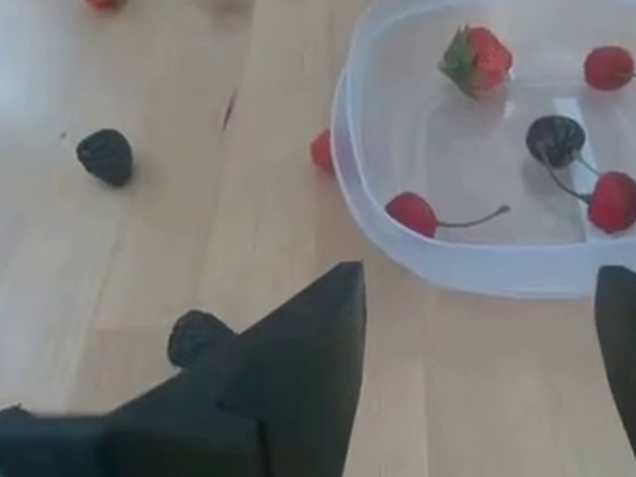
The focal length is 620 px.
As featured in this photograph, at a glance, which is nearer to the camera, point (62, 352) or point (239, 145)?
point (62, 352)

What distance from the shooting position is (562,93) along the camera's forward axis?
0.302 m

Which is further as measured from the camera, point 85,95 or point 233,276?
point 85,95

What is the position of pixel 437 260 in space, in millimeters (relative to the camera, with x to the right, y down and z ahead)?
(43, 8, 220)

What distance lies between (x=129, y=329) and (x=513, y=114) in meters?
0.202

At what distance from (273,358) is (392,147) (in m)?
0.243

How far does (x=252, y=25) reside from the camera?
0.382 m

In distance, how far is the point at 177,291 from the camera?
0.287 metres

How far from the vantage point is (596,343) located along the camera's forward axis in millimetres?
233

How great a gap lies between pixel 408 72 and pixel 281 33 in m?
0.097

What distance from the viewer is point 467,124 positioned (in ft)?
0.992

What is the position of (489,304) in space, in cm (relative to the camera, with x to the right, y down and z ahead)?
(7.1, 2.7, 25.3)

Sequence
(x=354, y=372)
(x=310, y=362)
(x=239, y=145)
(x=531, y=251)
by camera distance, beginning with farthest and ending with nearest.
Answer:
(x=239, y=145)
(x=531, y=251)
(x=354, y=372)
(x=310, y=362)

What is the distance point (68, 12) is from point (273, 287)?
0.260 meters

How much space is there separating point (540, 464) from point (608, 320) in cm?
13.7

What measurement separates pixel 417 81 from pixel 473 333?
137 mm

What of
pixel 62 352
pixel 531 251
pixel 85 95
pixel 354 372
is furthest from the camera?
pixel 85 95

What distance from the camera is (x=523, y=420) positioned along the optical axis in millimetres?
224

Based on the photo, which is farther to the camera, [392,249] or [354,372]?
[392,249]

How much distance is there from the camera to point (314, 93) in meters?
0.341

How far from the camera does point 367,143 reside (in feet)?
1.021

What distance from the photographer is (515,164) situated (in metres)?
0.284

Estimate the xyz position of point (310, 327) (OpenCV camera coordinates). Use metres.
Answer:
(-0.001, 0.011, 0.082)
